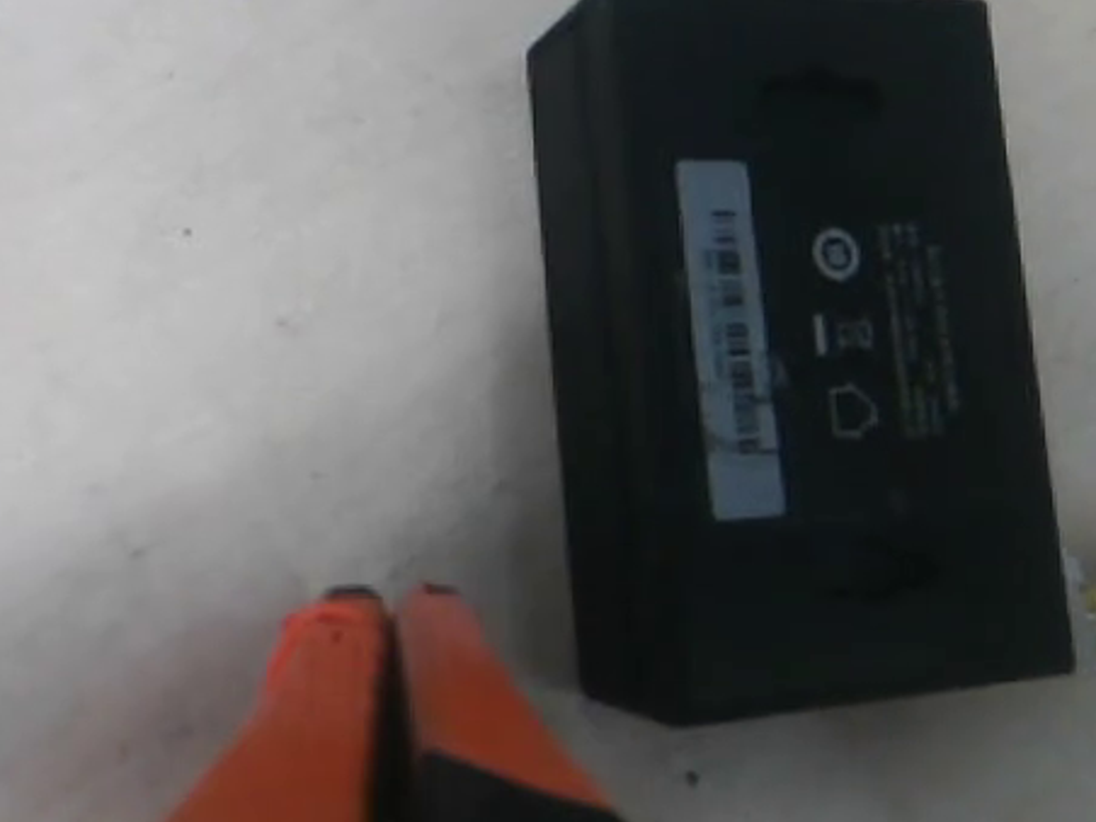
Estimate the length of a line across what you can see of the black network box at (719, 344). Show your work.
Real size ≈ 5.5 cm
Edges: (553, 361), (1026, 315)
Size in pixels = √((1026 - 553)² + (361 - 315)²) = 475 px
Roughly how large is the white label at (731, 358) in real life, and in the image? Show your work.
Real size ≈ 3.9 cm
Edges: (709, 160), (749, 517)
Size in pixels = √((749 - 709)² + (517 - 160)²) = 359 px
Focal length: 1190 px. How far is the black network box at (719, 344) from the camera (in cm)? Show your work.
Distance from the camera = focal length × real size / size in pixels = 1190 × 5.5 / 475 = 13.8 cm
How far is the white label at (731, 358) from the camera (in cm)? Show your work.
Distance from the camera = focal length × real size / size in pixels = 1190 × 3.9 / 359 = 12.9 cm
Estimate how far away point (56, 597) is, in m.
0.13
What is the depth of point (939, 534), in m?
0.14
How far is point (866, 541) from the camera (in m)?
0.13
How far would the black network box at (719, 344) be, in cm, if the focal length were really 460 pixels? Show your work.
Distance from the camera = focal length × real size / size in pixels = 460 × 5.5 / 475 = 5.3 cm
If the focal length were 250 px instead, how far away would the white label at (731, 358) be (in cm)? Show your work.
Distance from the camera = focal length × real size / size in pixels = 250 × 3.9 / 359 = 2.7 cm
